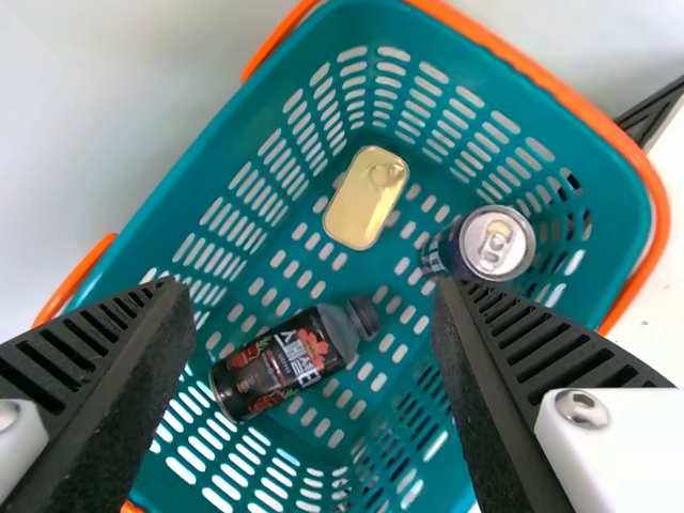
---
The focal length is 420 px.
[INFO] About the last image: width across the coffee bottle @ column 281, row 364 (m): 0.062
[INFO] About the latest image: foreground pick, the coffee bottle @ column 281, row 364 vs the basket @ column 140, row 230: basket
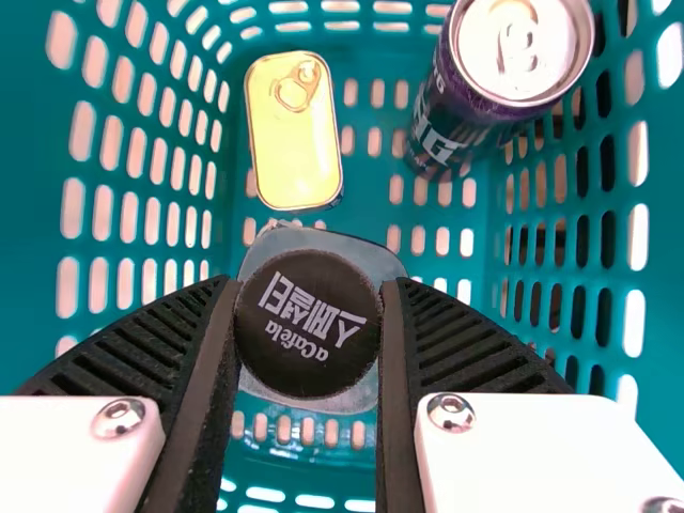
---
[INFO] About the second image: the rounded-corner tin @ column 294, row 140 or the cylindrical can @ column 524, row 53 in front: cylindrical can
